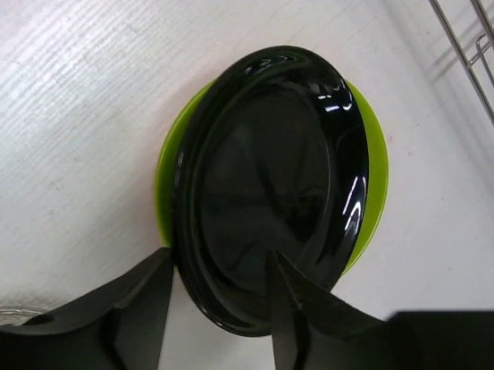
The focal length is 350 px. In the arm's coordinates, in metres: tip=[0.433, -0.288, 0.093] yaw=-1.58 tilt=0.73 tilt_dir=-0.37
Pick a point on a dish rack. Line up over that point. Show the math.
Dish rack: pixel (489, 39)
Spot straight below the gripper: (202, 238)
Error right in the picture ~ 0.221 m
Error up in the picture ~ 0.119 m
Picture right, in the arm's axes = (cos(yaw), sin(yaw)) = (cos(-1.58), sin(-1.58)) = (-0.009, -1.000)
Picture up, in the arm's axes = (-sin(yaw), cos(yaw)) = (1.000, -0.009)
Move = error right * picture right + error up * picture up = 0.221 * (-0.009, -1.000) + 0.119 * (1.000, -0.009) = (0.117, -0.222) m
Goal = tip + move = (0.433, -0.288) + (0.117, -0.222) = (0.550, -0.510) m
Distance to move = sqrt(0.117**2 + (-0.222)**2) = 0.251 m
Lined up before the move (within 0.02 m)? 0.251 >= 0.02, so no
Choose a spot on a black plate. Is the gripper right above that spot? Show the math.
Black plate: pixel (272, 173)
Spot straight below the gripper: (202, 238)
Error right in the picture ~ 0.044 m
Error up in the picture ~ 0.029 m
Picture right, in the arm's axes = (cos(yaw), sin(yaw)) = (cos(-1.58), sin(-1.58)) = (-0.009, -1.000)
Picture up, in the arm's axes = (-sin(yaw), cos(yaw)) = (1.000, -0.009)
Move = error right * picture right + error up * picture up = 0.044 * (-0.009, -1.000) + 0.029 * (1.000, -0.009) = (0.029, -0.044) m
Goal = tip + move = (0.433, -0.288) + (0.029, -0.044) = (0.462, -0.332) m
Distance to move = sqrt(0.029**2 + (-0.044)**2) = 0.053 m
Lined up (within 0.02 m)? 0.053 >= 0.02, so no
